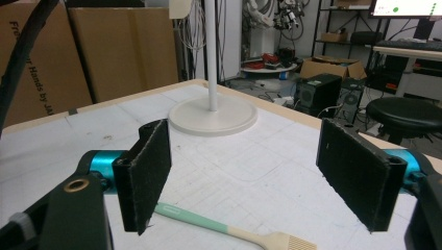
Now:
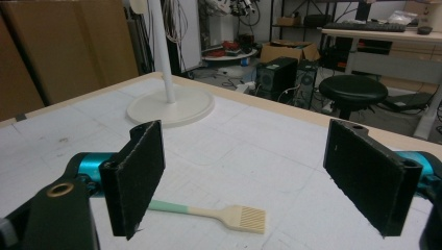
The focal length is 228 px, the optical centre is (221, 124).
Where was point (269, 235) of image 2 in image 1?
out of view
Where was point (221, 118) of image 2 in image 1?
[264, 132]
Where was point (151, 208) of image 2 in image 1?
[188, 221]
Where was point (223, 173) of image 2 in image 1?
[266, 193]
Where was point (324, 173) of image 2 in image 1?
hidden
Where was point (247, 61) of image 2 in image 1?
[286, 76]
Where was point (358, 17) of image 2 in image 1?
[417, 35]
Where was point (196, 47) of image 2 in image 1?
[236, 58]
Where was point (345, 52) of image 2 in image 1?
[396, 73]
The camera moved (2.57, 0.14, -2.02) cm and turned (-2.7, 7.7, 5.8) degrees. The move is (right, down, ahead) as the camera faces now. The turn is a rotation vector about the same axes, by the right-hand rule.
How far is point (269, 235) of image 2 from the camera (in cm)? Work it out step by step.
Same point in image 1: out of view, so can't triangulate
Depth ~ 25.3 cm
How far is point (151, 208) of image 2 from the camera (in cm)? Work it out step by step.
Same point in image 1: (188, 221)
Lens distortion: small
With the camera's turn undone = (188, 221) rotated by (2.7, -7.7, -5.8) degrees = (167, 215)
Parallax in x = 167 - 151 = 16 px
Pixels from centre = 167 - 221 = -54 px
Depth = (focal length * move right - pixels from centre * move ahead) / parallax = (228 * 2.57 - (-54) * (-2.02)) / 16 = (585.96 - 109.08) / 16 = 476.88 / 16 = 29.8 cm
